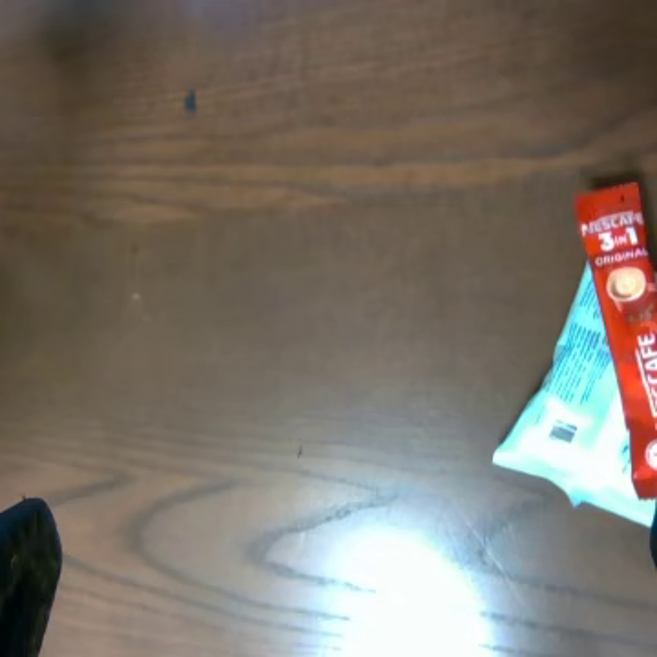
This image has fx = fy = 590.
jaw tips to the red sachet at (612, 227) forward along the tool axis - 0.218 m
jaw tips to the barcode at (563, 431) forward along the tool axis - 0.185 m
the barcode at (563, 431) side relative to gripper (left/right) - Right
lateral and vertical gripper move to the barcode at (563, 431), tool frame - Right by 0.114 m, down by 0.106 m
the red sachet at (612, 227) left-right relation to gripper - Right
